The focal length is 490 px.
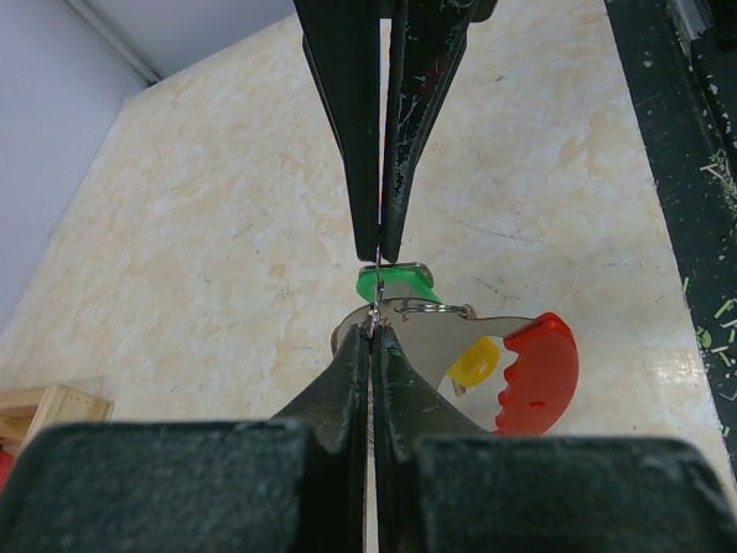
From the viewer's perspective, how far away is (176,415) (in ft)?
1.23

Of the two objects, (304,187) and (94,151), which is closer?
(304,187)

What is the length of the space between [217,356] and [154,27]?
0.64m

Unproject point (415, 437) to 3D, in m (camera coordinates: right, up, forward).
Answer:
(0.007, -0.024, 0.073)

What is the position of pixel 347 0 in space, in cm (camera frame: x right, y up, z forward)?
(-0.4, 5.7, 10.0)

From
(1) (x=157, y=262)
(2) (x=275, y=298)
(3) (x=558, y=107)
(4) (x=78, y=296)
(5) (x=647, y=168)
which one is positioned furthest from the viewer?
(4) (x=78, y=296)

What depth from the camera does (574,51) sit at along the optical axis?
1.196 feet

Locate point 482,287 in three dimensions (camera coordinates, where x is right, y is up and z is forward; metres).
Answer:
(0.071, -0.007, 0.302)

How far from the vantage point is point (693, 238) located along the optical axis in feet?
0.88

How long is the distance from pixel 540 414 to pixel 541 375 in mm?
31

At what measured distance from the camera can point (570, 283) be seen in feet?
0.90

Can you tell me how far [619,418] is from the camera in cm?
23.0

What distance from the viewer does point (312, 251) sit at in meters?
0.39

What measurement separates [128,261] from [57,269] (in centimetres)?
14.8

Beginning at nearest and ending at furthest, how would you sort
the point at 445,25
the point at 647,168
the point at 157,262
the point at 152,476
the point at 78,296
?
the point at 152,476 → the point at 445,25 → the point at 647,168 → the point at 157,262 → the point at 78,296

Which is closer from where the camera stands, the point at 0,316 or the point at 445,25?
the point at 445,25

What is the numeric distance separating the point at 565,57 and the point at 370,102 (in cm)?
31.9

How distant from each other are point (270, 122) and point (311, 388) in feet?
1.59

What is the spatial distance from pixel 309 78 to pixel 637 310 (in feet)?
1.40

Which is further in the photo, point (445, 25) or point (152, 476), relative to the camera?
point (445, 25)

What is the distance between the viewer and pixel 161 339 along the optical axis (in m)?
0.43

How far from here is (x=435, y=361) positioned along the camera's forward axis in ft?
0.54

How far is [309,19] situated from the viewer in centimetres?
10.2
